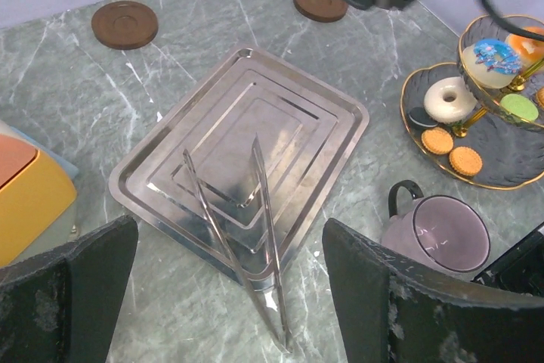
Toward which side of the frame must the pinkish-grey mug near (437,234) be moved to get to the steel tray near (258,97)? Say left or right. Left.
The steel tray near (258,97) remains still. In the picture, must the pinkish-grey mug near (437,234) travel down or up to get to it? Up.
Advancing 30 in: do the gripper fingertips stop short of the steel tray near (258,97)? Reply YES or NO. NO.
